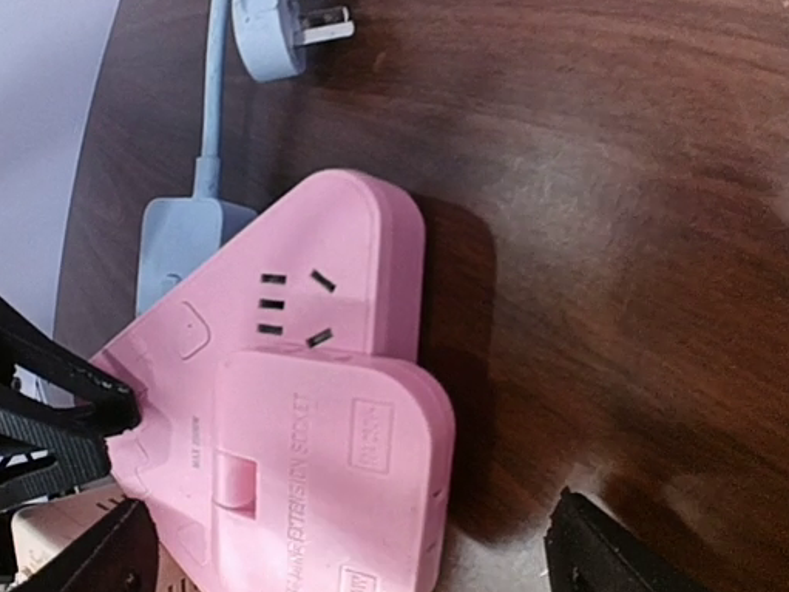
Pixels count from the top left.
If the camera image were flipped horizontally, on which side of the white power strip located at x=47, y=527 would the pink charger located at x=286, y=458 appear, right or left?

Left.

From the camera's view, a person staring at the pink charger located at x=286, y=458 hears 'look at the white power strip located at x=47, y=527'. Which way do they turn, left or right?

Left.

